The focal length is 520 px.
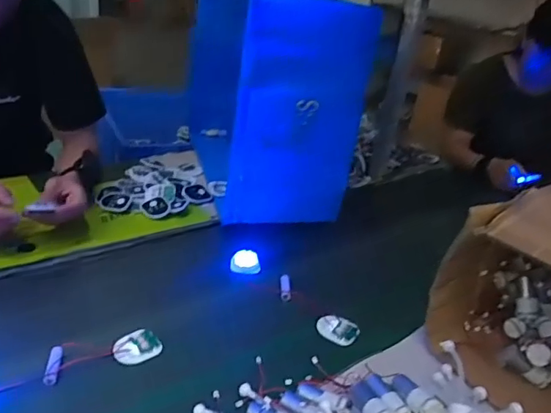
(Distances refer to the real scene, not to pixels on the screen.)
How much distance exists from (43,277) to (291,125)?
18.74 inches

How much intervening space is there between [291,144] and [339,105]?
10.8 centimetres

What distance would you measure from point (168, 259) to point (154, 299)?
77 millimetres

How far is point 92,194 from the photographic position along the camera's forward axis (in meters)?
1.00

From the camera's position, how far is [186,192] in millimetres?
1033

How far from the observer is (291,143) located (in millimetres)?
936

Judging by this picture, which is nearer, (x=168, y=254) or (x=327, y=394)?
(x=327, y=394)

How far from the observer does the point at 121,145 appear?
4.592 ft

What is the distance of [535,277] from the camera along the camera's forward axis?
728mm

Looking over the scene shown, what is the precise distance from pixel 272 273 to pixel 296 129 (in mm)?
257

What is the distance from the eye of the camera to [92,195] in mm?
993

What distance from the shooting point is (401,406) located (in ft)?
1.90

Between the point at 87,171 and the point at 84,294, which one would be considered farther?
the point at 87,171

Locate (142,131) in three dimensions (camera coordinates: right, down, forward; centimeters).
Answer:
(-53.8, -30.4, 209.6)

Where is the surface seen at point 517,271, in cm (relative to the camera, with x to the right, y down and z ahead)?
(34.3, 9.2, 75.5)

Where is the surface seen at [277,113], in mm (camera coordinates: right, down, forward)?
(3, -162, 906)

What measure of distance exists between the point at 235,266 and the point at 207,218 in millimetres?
157

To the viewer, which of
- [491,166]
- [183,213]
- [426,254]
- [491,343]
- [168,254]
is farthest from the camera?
[491,166]

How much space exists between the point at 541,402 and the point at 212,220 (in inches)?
23.61

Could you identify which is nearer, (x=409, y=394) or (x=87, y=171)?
(x=409, y=394)

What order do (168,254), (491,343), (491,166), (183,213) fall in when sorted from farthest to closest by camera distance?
(491,166) > (183,213) > (168,254) > (491,343)

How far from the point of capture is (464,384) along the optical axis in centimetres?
66.9

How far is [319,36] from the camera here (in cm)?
83.8
